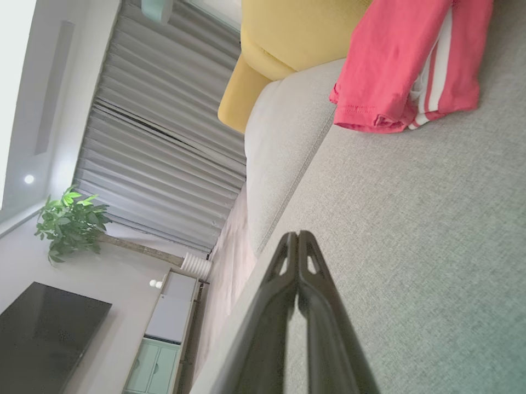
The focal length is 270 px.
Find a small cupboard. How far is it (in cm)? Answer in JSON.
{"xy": [166, 314], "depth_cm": 251.1}
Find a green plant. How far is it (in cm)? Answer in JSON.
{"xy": [71, 224], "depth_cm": 284.5}
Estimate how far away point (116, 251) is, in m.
3.322
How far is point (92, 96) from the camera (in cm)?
308.4
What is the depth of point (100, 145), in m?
3.355
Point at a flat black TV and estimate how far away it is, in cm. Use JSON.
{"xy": [27, 333], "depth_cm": 201.4}
